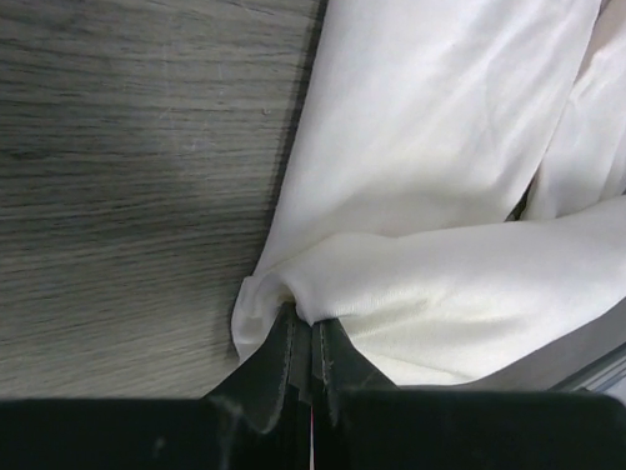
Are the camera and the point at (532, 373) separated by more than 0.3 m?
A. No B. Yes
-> B
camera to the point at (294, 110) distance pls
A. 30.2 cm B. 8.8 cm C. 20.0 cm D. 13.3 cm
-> D
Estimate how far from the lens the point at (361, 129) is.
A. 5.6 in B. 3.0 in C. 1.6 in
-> A
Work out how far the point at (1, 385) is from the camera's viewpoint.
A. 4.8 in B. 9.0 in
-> A
